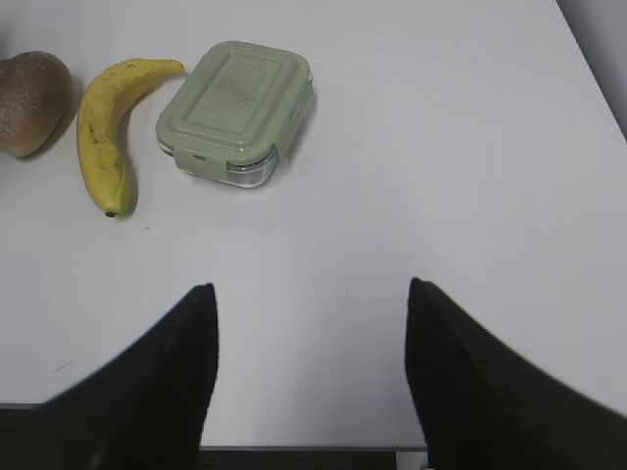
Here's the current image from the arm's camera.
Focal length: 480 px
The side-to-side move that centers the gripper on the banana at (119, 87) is 17.5 centimeters left.
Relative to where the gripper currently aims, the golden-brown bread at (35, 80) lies 23.7 centimeters left and 0.6 centimeters up.
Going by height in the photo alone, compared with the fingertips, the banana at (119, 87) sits higher.
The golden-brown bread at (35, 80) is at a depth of 42.9 centimeters.
